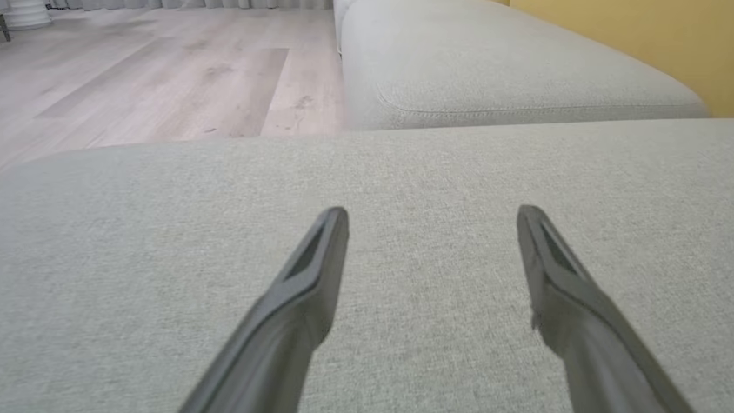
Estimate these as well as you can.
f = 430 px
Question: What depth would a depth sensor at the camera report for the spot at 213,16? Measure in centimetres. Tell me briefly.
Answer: It's 302.8 cm away.

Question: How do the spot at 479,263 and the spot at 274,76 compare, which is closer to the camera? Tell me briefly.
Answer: The spot at 479,263 is closer.

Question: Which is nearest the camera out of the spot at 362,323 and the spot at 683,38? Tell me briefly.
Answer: I'd say the spot at 362,323.

